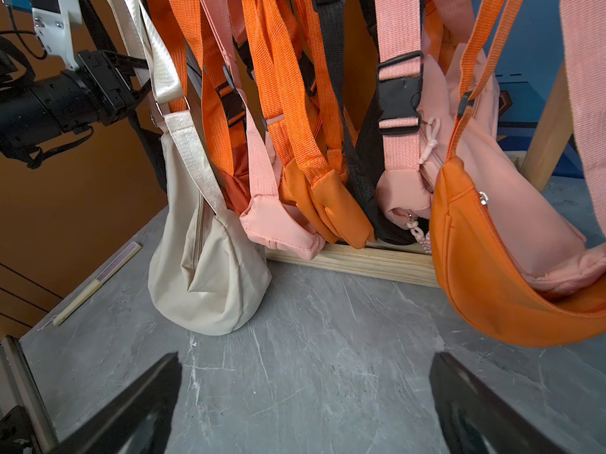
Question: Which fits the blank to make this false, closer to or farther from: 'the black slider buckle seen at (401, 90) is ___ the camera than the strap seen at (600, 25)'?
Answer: closer to

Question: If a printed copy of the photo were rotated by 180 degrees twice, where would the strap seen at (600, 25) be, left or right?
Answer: right

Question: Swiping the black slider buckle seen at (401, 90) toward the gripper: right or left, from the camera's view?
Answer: left

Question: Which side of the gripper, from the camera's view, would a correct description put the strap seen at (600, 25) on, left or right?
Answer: right

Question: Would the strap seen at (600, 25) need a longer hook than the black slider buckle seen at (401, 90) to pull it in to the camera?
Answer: no

